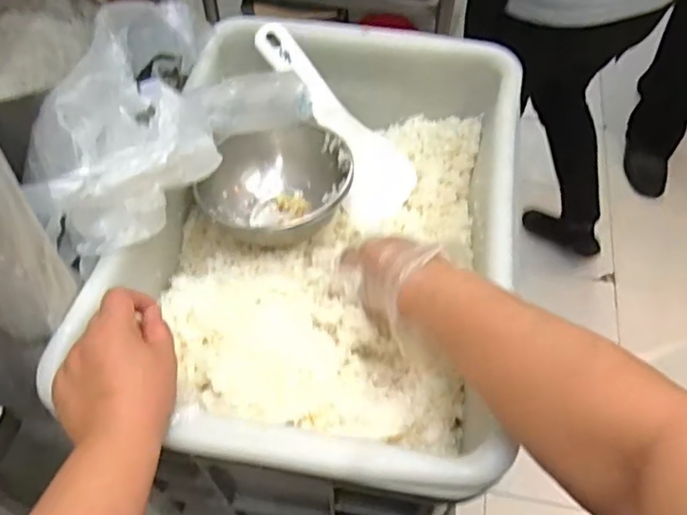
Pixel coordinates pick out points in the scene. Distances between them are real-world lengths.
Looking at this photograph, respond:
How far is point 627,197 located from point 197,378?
1503 mm

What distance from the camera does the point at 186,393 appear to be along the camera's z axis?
52.2 centimetres

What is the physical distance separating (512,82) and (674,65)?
4.204 ft

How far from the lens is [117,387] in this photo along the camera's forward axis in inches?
15.94

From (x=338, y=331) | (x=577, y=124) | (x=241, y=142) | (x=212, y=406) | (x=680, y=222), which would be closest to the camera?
(x=212, y=406)

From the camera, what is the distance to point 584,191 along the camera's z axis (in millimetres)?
1424

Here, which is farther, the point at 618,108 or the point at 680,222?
the point at 618,108

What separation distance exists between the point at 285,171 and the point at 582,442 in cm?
45.0

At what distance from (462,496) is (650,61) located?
166.1cm

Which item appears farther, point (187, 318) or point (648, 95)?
point (648, 95)

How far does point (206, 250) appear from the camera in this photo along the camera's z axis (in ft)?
2.184

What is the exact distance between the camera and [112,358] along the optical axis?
16.37 inches

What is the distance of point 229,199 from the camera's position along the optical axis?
26.44 inches

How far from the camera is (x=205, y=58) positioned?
2.260 feet

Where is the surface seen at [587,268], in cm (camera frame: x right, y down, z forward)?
(62.6, 2.9, 154.4)

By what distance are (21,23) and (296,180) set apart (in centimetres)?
34.2

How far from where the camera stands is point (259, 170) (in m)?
0.675

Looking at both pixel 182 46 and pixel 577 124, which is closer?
pixel 182 46

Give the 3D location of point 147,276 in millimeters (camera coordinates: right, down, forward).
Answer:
(-185, 18, 567)

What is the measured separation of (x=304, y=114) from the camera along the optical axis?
677mm

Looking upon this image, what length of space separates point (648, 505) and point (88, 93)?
1.654 feet

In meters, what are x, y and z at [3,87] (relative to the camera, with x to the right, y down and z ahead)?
(-0.365, -0.183, 0.645)

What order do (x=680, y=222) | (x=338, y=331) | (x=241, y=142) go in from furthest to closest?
(x=680, y=222) > (x=241, y=142) > (x=338, y=331)
